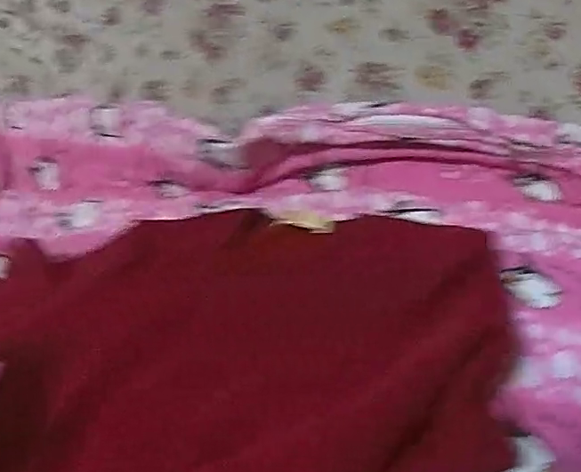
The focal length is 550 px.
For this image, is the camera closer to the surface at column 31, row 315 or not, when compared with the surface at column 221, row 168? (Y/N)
Y
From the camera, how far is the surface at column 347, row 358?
284 mm
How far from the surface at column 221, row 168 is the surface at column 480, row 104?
246 mm
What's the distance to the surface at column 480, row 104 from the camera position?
459 mm
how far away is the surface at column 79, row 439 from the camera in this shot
308 mm
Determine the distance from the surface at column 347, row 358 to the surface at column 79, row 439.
176 mm
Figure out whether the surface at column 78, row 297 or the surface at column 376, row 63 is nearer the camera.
The surface at column 78, row 297
